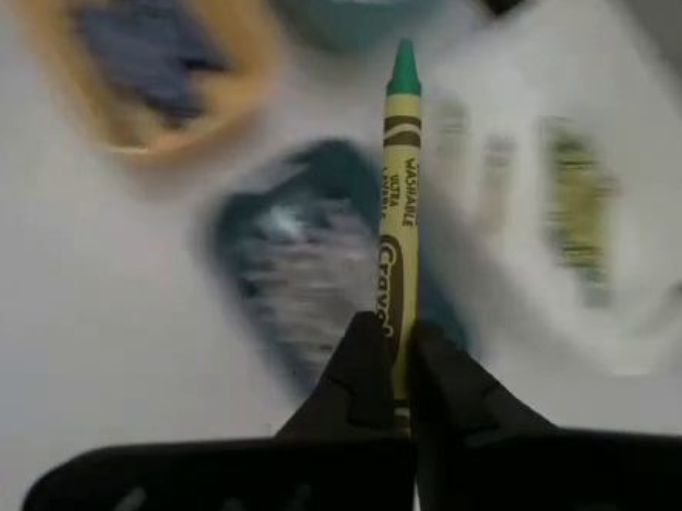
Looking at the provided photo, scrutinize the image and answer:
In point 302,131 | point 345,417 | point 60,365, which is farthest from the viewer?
point 302,131

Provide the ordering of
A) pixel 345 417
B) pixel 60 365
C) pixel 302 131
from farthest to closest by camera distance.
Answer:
pixel 302 131 > pixel 60 365 > pixel 345 417

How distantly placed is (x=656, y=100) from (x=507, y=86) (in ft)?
0.37

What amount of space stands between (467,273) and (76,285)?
241 mm

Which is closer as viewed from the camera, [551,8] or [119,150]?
[119,150]

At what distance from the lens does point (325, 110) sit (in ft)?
1.07

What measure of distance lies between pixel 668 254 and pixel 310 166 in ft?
0.85

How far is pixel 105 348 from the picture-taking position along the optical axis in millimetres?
282

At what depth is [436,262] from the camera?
328mm

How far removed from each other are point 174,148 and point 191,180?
0.070 feet

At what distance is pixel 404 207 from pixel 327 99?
0.24 metres

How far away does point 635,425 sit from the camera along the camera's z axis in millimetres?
338

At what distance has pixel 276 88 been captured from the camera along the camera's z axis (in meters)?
0.32

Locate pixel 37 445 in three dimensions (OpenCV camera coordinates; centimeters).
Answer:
(-16.4, 10.3, 26.9)

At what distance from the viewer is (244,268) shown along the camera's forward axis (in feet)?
0.99

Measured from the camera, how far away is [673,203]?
0.34 metres

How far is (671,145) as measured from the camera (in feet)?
1.14

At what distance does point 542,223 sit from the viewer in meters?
0.34

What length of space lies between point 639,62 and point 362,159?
0.23 meters

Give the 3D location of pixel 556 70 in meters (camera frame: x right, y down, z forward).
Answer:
(0.156, -0.134, 0.356)

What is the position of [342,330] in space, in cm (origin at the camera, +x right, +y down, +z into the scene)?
(0.1, 4.5, 30.3)

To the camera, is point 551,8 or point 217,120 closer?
point 217,120

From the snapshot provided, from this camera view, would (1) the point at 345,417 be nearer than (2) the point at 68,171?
Yes
